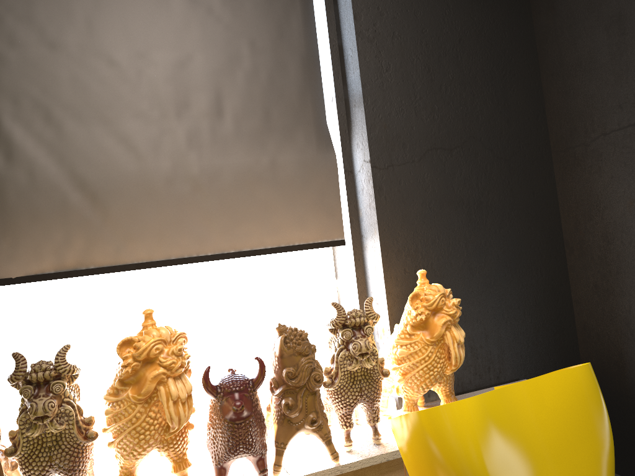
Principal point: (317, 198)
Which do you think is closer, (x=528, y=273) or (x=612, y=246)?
(x=612, y=246)

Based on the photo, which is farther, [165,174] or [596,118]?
[596,118]

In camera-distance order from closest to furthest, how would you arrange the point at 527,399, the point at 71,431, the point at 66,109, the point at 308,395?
the point at 527,399
the point at 71,431
the point at 308,395
the point at 66,109

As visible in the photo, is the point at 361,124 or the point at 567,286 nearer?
the point at 361,124

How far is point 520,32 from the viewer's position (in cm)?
303

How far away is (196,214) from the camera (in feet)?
8.33

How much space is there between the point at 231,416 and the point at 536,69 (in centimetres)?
241

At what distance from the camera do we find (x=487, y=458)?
4.60 ft

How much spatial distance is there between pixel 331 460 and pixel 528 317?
137 centimetres

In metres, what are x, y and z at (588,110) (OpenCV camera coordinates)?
(1.37, -0.44, 2.77)

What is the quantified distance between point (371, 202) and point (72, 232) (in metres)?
1.35

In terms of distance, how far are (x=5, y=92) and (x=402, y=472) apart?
223cm

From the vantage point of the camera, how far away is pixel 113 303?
8.66ft

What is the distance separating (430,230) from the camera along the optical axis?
2.71m

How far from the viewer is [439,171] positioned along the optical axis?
2760 mm

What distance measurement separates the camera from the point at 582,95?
2794 millimetres

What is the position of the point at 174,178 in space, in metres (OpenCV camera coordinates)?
(-0.66, -0.09, 2.52)

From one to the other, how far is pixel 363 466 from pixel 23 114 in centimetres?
197

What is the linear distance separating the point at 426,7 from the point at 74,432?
2446 mm

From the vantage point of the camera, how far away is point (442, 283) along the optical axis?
8.86 ft

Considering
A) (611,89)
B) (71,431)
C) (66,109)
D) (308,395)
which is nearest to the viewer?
(71,431)

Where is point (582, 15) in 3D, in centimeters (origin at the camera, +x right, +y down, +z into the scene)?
(133, -92, 275)

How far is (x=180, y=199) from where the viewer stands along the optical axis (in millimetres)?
2518
